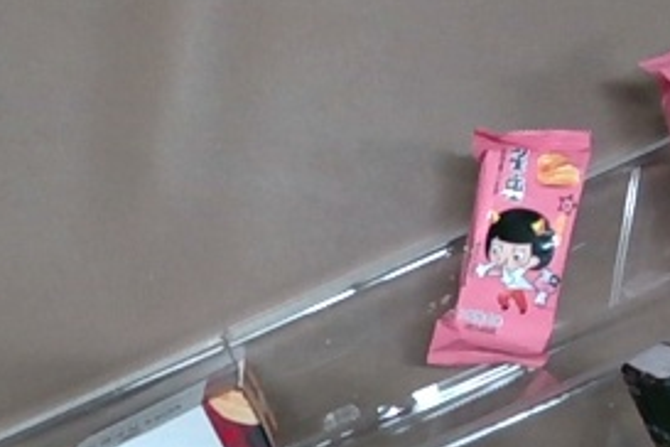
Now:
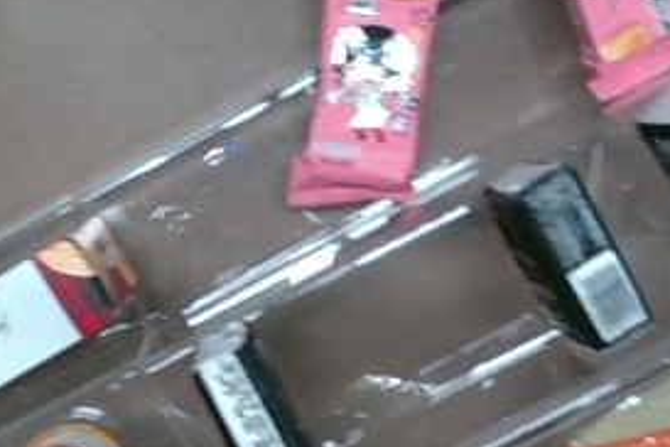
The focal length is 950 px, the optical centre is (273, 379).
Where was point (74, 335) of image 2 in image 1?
out of view
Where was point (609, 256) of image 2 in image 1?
out of view
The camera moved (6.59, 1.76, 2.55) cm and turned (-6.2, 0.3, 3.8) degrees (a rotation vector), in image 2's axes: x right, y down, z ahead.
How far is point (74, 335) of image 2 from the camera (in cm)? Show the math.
In image 1: out of view, so can't triangulate
Estimated depth ≈ 39.7 cm
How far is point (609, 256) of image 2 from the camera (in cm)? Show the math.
In image 1: out of view, so can't triangulate
Estimated depth ≈ 36.5 cm
